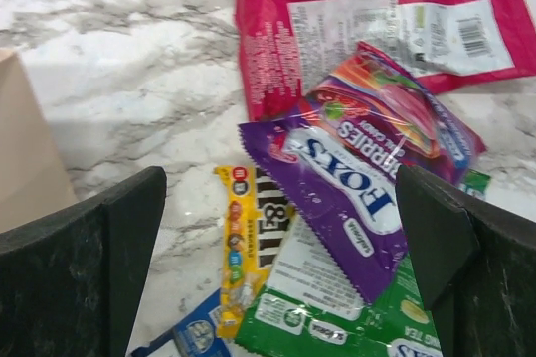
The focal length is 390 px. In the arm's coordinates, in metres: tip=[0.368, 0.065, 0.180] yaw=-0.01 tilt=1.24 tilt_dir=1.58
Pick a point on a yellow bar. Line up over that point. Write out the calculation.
Yellow bar: pixel (239, 248)
Going straight down, the gripper lands at: (291, 209)
Gap right in the image ≈ -0.038 m
Gap up in the image ≈ -0.019 m
Image right, in the arm's axes = (cos(yaw), sin(yaw)) = (cos(-0.01), sin(-0.01)) = (1.000, -0.010)
Image up, in the arm's axes = (-sin(yaw), cos(yaw)) = (0.010, 1.000)
Move = gap right · image right + gap up · image up = -0.038 · (1.000, -0.010) + (-0.019) · (0.010, 1.000) = (-0.038, -0.019) m
New position = tip + move = (0.368, 0.065) + (-0.038, -0.019) = (0.330, 0.046) m
Length of the move = √((-0.038)² + (-0.019)²) = 0.042 m
Lined up before moving (within 0.02 m)? 0.042 ≥ 0.02, so no
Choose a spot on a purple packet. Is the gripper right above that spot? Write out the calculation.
Purple packet: pixel (361, 183)
Going straight down, the gripper lands at: (291, 209)
Gap right in the image ≈ 0.045 m
Gap up in the image ≈ 0.017 m
Image right, in the arm's axes = (cos(yaw), sin(yaw)) = (cos(-0.01), sin(-0.01)) = (1.000, -0.010)
Image up, in the arm's axes = (-sin(yaw), cos(yaw)) = (0.010, 1.000)
Move = gap right · image right + gap up · image up = 0.045 · (1.000, -0.010) + 0.017 · (0.010, 1.000) = (0.045, 0.017) m
New position = tip + move = (0.368, 0.065) + (0.045, 0.017) = (0.413, 0.082) m
Length of the move = √(0.045² + 0.017²) = 0.048 m
Lined up (within 0.02 m)? 0.048 ≥ 0.02, so no
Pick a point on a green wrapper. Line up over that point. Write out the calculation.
Green wrapper: pixel (326, 307)
Going straight down, the gripper lands at: (291, 209)
Gap right in the image ≈ 0.021 m
Gap up in the image ≈ -0.056 m
Image right, in the arm's axes = (cos(yaw), sin(yaw)) = (cos(-0.01), sin(-0.01)) = (1.000, -0.010)
Image up, in the arm's axes = (-sin(yaw), cos(yaw)) = (0.010, 1.000)
Move = gap right · image right + gap up · image up = 0.021 · (1.000, -0.010) + (-0.056) · (0.010, 1.000) = (0.020, -0.056) m
New position = tip + move = (0.368, 0.065) + (0.020, -0.056) = (0.388, 0.009) m
Length of the move = √(0.020² + (-0.056)²) = 0.059 m
Lined up before moving (within 0.02 m)? 0.059 ≥ 0.02, so no
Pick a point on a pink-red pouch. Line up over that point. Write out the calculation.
Pink-red pouch: pixel (376, 14)
Going straight down, the gripper lands at: (291, 209)
Gap right in the image ≈ 0.069 m
Gap up in the image ≈ 0.163 m
Image right, in the arm's axes = (cos(yaw), sin(yaw)) = (cos(-0.01), sin(-0.01)) = (1.000, -0.010)
Image up, in the arm's axes = (-sin(yaw), cos(yaw)) = (0.010, 1.000)
Move = gap right · image right + gap up · image up = 0.069 · (1.000, -0.010) + 0.163 · (0.010, 1.000) = (0.071, 0.162) m
New position = tip + move = (0.368, 0.065) + (0.071, 0.162) = (0.439, 0.227) m
Length of the move = √(0.071² + 0.162²) = 0.177 m
Lined up before moving (within 0.02 m)? 0.177 ≥ 0.02, so no
